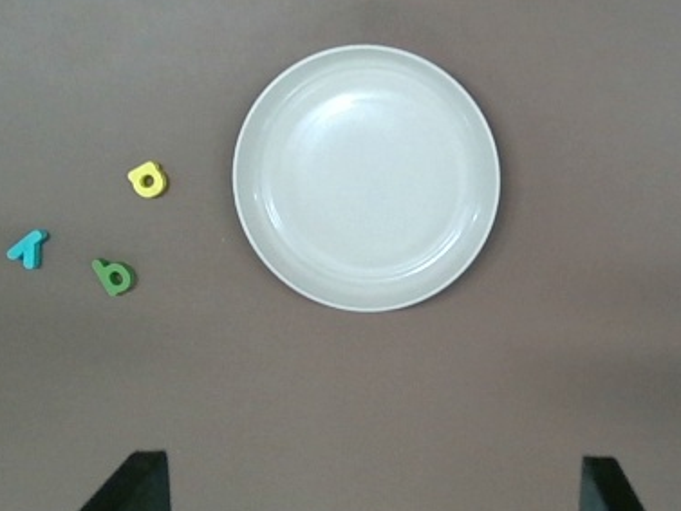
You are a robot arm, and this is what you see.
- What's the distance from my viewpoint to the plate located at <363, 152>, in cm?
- The camera is 53.4 centimetres from the plate located at <363, 152>.
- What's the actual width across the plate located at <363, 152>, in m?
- Around 0.198 metres, I'd say.
